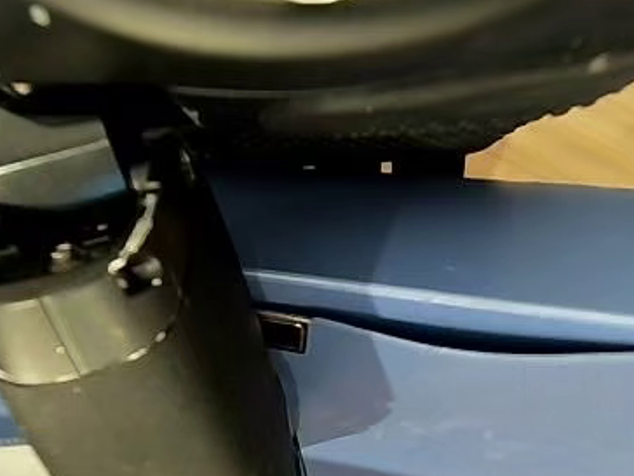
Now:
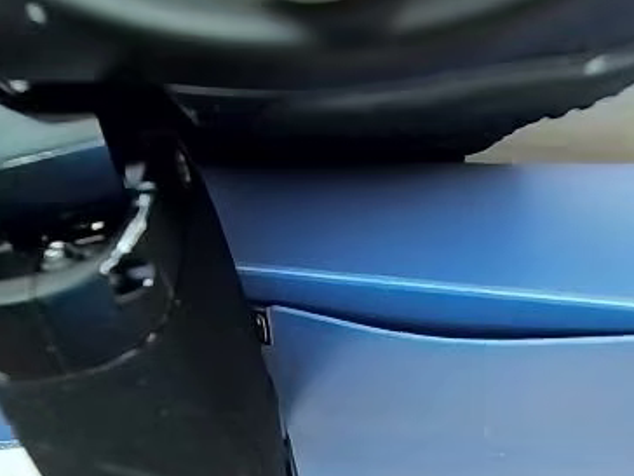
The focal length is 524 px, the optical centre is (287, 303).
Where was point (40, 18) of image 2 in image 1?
on the gripper
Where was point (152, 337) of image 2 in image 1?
on the gripper
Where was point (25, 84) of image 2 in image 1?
on the gripper
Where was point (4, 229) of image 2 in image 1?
on the gripper
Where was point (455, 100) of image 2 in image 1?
on the gripper
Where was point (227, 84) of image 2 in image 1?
on the gripper
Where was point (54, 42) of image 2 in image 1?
on the gripper
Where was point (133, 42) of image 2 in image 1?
on the gripper
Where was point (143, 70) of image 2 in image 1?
on the gripper
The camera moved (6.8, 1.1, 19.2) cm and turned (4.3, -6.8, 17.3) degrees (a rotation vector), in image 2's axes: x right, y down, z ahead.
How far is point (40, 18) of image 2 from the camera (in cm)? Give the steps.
In image 1: it moves with the camera, so can't triangulate
Depth by eye ≈ 4.6 cm
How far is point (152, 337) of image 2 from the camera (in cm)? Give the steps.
In image 1: it moves with the camera, so can't triangulate
Depth by eye ≈ 5.7 cm
